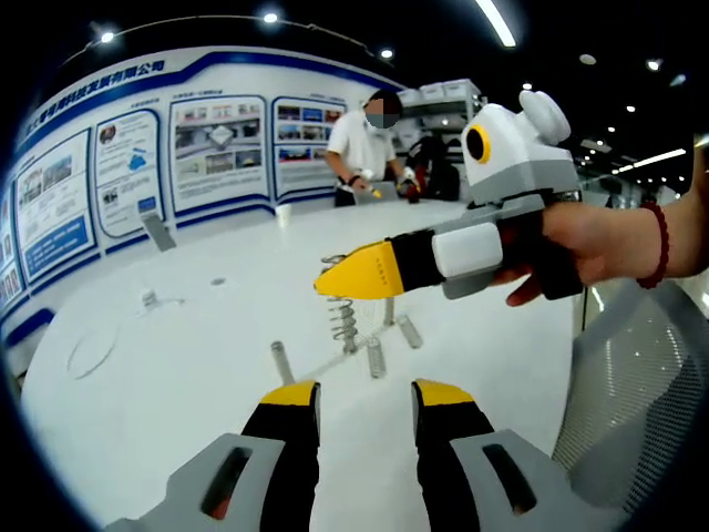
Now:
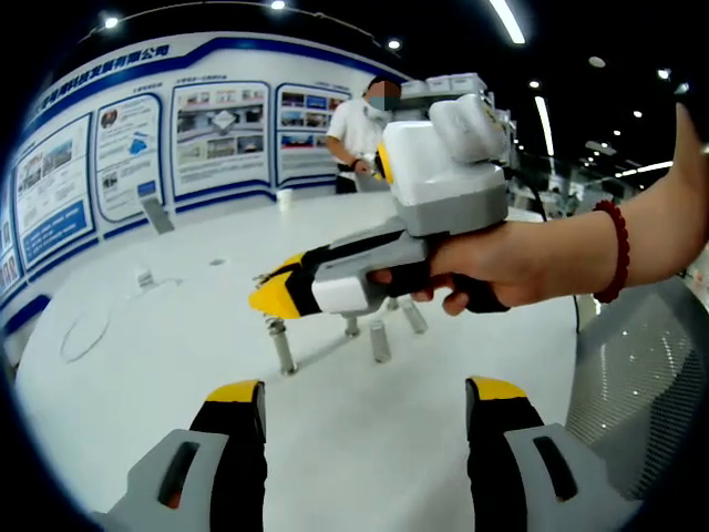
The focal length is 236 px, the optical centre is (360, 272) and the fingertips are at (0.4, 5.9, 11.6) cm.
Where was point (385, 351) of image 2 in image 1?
[381, 367]
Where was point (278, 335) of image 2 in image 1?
[278, 355]
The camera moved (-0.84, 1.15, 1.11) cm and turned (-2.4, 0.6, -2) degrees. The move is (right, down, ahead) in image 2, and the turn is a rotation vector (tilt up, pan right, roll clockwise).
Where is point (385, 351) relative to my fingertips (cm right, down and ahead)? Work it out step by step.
Same point in image 1: (381, 367)
Lens distortion: small
Without the rotation = (381, 367) rotated by (2.4, -0.6, 2) degrees = (375, 356)
Disparity in x = 375 - 385 = -10 px
Pixels from centre = 375 - 360 = 15 px
Depth = (focal length * move right - pixels from centre * move ahead) / disparity = (236 * (-0.84) - 15 * 1.11) / (-10) = (-198.24 - 16.65) / (-10) = -214.89 / (-10) = 21.5 cm
Right of the camera: about 2.4 cm
Down from the camera: about 7.6 cm
Offset = (right, down, depth) - fingertips = (2.4, 7.6, 21.5) - (0.4, 5.9, 11.6) = (2.0, 1.7, 9.9) cm
If I closed now, would that point be between the fingertips? no
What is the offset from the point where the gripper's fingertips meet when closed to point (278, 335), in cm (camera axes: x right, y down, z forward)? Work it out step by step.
Same point in image 1: (278, 355)
Lens distortion: small
Without the rotation = (278, 355) rotated by (2.4, -0.6, 2) degrees = (274, 341)
Disparity in y = 341 - 335 = 6 px, too small to triangulate
Estimated depth: about 18.0 cm
Right of the camera: about -6.7 cm
Down from the camera: about 5.2 cm
Offset = (right, down, depth) - fingertips = (-6.7, 5.2, 18.0) - (0.4, 5.9, 11.6) = (-7.1, -0.7, 6.4) cm
If I closed now, would that point be between the fingertips? no
